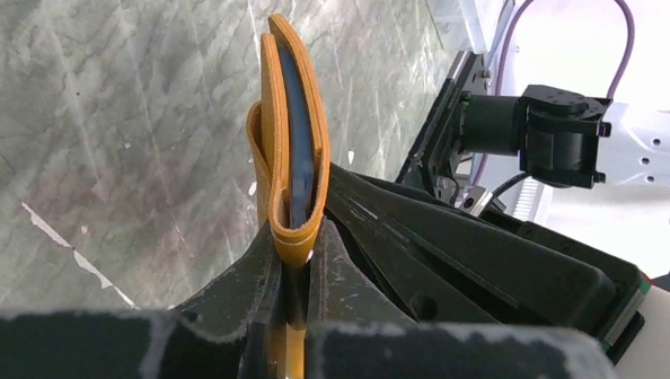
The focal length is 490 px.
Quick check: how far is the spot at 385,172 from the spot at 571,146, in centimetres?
Roughly 17.6cm.
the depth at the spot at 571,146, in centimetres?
That's 43.9cm.
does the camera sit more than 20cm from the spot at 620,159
yes
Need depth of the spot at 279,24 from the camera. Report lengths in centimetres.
It's 13.9cm away.
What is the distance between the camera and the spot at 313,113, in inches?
4.7in from the camera.
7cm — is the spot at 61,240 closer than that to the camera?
no
